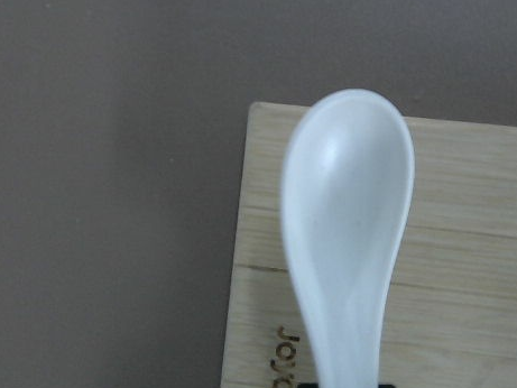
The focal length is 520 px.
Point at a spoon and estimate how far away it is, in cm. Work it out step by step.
Position in the image: (349, 166)
Opposite edges: (316, 367), (362, 90)
Span in the image = √((362 - 316)² + (367 - 90)²) = 281 px
True span ≈ 8.3 cm
Distance from the camera = focal length × true span / span in the image = 520 × 8.3 / 281 = 15.4 cm
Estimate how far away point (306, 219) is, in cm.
15.5
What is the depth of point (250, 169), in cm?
20.2
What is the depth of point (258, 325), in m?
0.199
